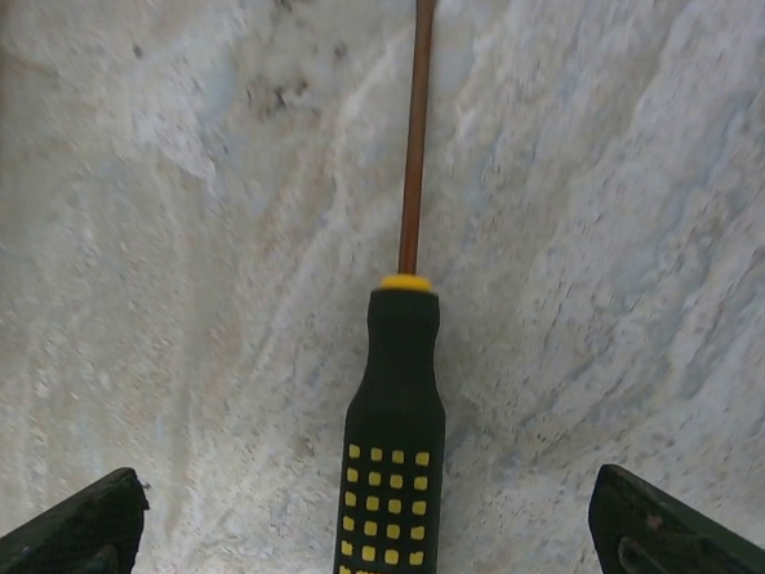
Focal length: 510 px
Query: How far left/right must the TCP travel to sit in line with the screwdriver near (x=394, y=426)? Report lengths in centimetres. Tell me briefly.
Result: About 0.6 cm right.
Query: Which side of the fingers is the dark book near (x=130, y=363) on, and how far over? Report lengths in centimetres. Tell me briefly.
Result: I can't see the dark book here.
